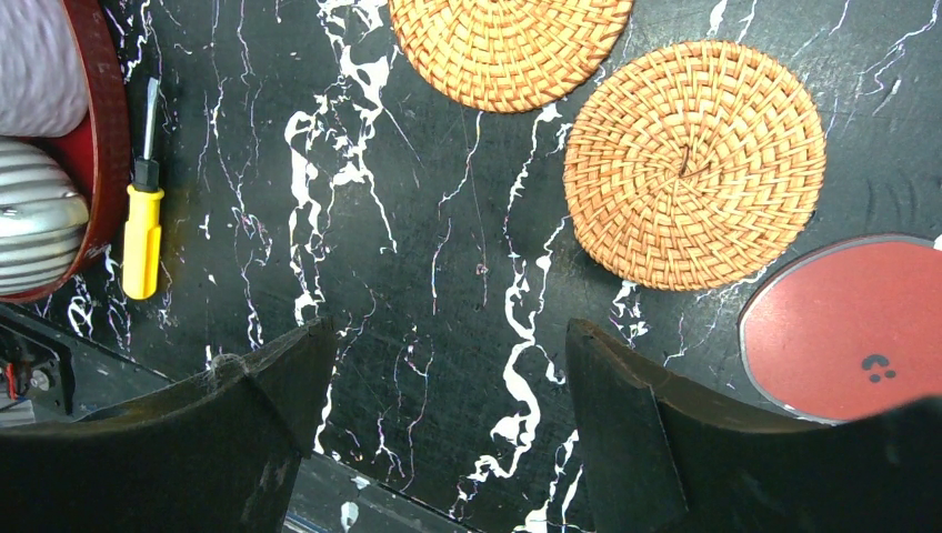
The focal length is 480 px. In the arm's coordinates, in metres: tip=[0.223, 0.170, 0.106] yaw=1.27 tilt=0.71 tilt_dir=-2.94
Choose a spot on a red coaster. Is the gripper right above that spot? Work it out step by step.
Red coaster: pixel (850, 328)
Going straight down, the gripper lands at: (526, 261)
Error right in the image ≈ 0.135 m
Error up in the image ≈ -0.016 m
Image right, in the arm's axes = (cos(yaw), sin(yaw)) = (cos(1.27), sin(1.27)) = (0.296, 0.955)
Image up, in the arm's axes = (-sin(yaw), cos(yaw)) = (-0.955, 0.296)
Move = error right × image right + error up × image up = 0.135 × (0.296, 0.955) + (-0.016) × (-0.955, 0.296) = (0.055, 0.124) m
New position = tip + move = (0.223, 0.170) + (0.055, 0.124) = (0.278, 0.294) m
Length of the move = √(0.055² + 0.124²) = 0.136 m
Lined up (within 0.02 m)? 0.136 ≥ 0.02, so no
